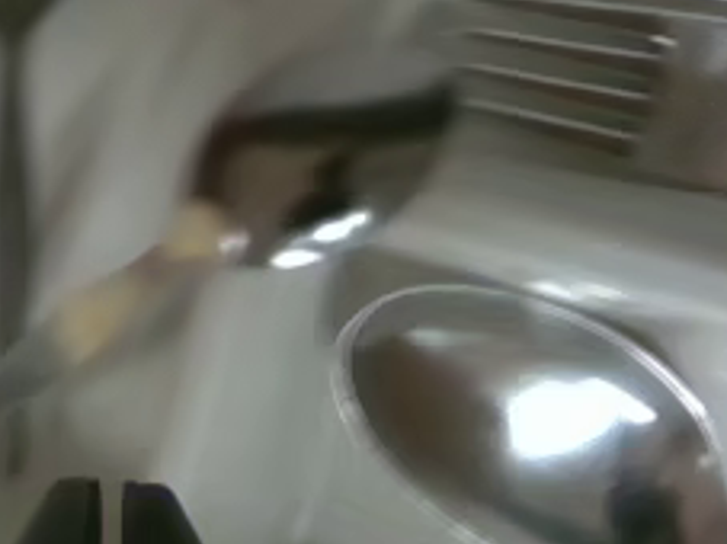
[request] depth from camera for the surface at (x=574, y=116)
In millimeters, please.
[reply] The depth is 186 millimeters.
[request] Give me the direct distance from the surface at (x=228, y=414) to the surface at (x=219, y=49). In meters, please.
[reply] ~0.073 meters
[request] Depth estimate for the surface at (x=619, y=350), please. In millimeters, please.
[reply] The surface at (x=619, y=350) sits about 185 millimeters away.
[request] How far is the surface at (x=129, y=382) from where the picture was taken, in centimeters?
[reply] I'd say 20.5 centimeters.
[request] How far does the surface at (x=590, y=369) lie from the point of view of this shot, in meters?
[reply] 0.181 meters, roughly.
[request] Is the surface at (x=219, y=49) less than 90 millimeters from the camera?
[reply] No.
